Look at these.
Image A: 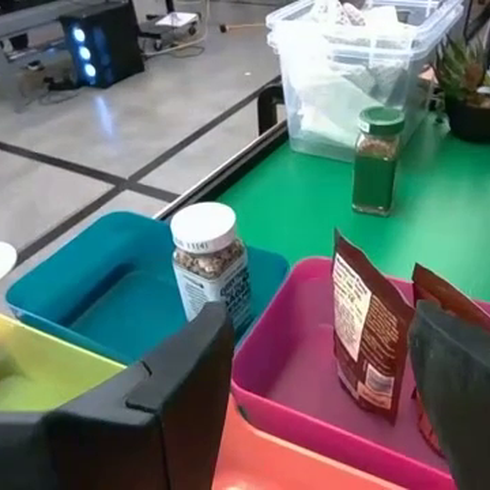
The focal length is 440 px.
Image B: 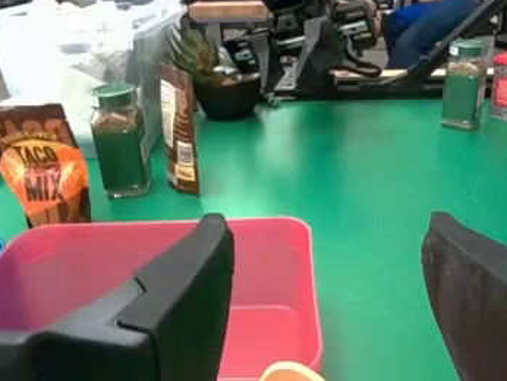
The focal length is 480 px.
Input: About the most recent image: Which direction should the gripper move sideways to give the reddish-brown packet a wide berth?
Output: Right
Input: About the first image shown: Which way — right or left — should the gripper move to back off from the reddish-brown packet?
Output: Left
